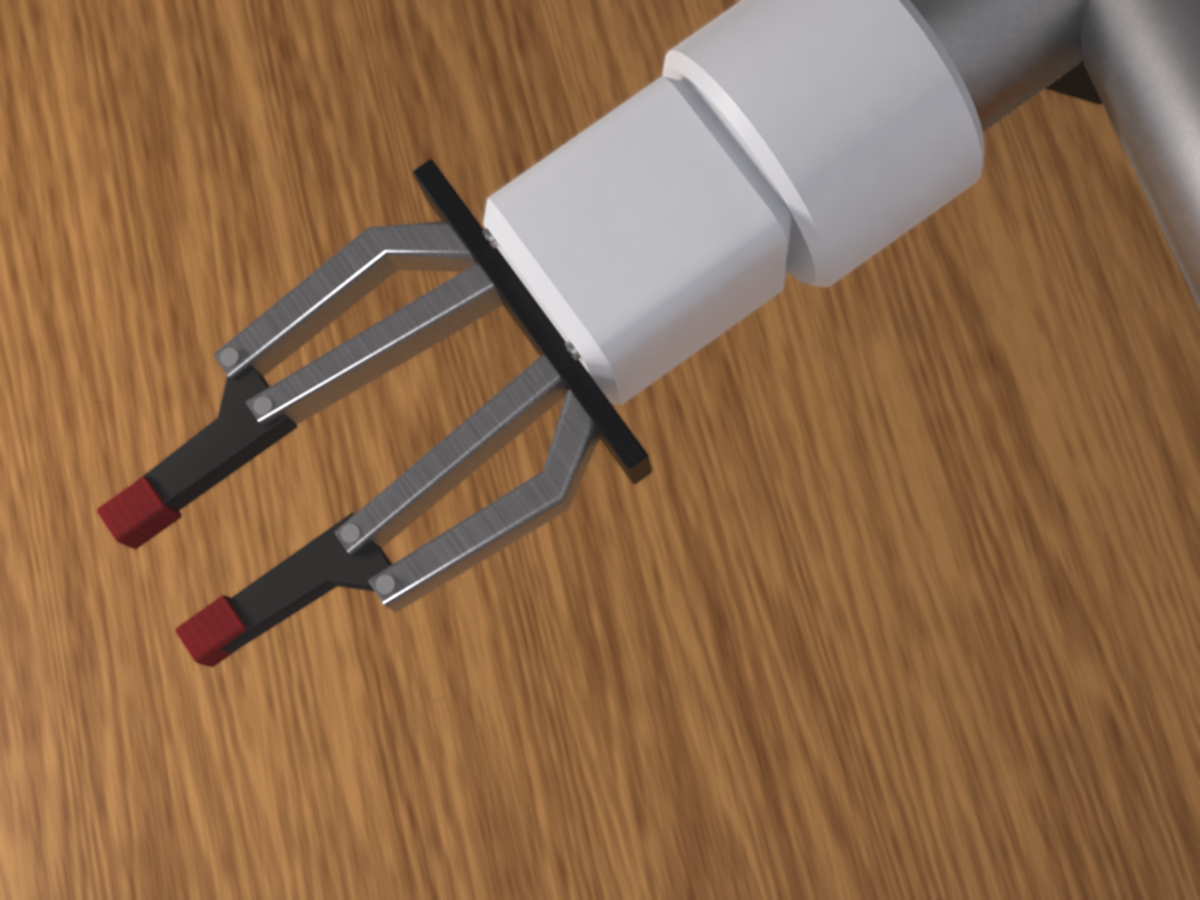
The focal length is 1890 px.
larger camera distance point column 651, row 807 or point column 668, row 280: Point column 651, row 807
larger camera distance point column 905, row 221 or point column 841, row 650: Point column 841, row 650
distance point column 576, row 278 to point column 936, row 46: 0.10 metres
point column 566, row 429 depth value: 0.45 metres
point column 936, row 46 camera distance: 0.44 metres
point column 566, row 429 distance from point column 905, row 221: 0.10 metres
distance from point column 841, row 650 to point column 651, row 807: 0.09 metres
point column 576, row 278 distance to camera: 0.44 metres
